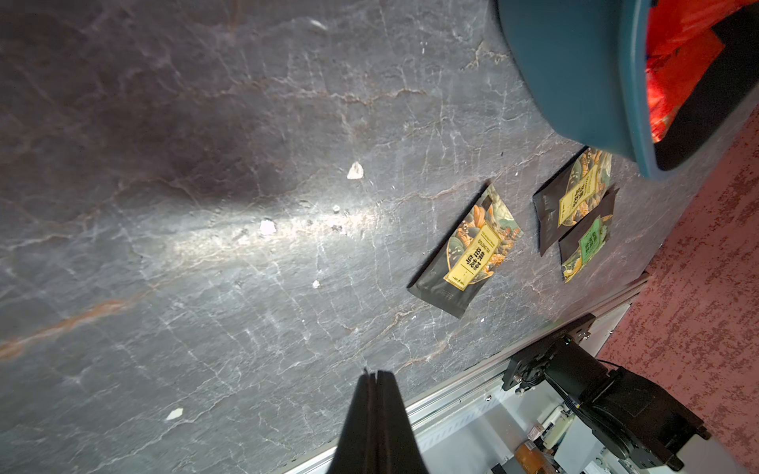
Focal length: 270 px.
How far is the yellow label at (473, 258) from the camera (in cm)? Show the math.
Real span ≈ 5.1 cm
Opposite edges: (454, 285), (494, 231)
Span in the image = √((494 - 454)² + (285 - 231)²) = 67 px
Depth = focal length · real span / span in the image = 270 · 5.1 / 67 = 20.6 cm
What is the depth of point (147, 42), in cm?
8.0
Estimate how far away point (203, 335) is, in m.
0.133
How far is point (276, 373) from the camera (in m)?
0.170
